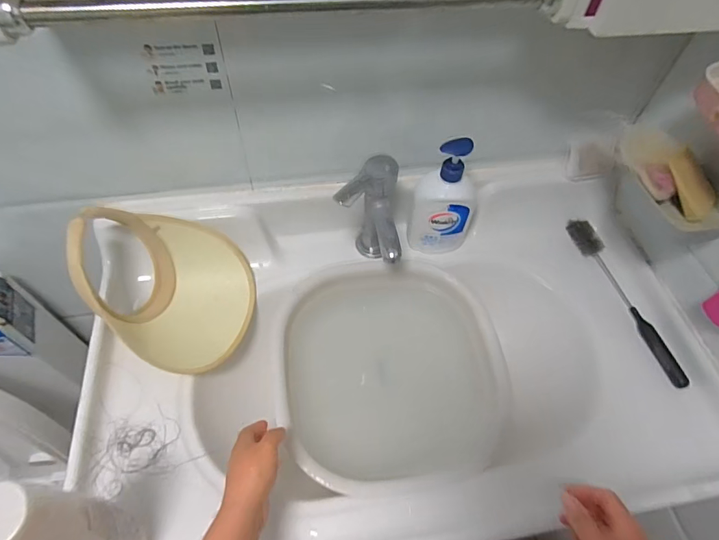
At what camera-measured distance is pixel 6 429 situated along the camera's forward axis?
0.656 meters

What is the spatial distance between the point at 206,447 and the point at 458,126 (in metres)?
0.544

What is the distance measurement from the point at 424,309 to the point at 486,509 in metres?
0.267

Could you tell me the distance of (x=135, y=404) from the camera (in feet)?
1.791

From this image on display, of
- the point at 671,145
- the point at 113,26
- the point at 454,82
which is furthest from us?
the point at 454,82

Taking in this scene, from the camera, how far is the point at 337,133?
612mm

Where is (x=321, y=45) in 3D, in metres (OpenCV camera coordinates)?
(-0.047, -0.276, 0.537)

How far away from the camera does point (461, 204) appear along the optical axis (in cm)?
61.0

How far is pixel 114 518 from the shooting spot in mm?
402

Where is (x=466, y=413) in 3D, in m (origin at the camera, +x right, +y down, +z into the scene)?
(0.146, 0.196, 0.591)

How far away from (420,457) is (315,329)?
225 mm

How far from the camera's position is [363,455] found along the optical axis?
57.7cm

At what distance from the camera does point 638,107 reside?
0.640m

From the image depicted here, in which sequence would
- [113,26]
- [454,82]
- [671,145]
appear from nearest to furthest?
[113,26] < [671,145] < [454,82]

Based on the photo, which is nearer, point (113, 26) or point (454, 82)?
point (113, 26)

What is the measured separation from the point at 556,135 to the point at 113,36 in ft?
1.934

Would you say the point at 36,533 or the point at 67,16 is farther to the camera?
the point at 67,16

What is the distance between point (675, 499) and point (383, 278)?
1.448 feet

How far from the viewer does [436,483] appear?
54.5 centimetres

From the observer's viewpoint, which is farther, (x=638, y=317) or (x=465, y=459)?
(x=638, y=317)

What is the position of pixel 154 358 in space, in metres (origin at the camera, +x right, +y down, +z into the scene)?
(-0.250, 0.108, 0.531)

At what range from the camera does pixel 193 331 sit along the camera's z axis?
598mm

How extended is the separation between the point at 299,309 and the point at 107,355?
25.0cm
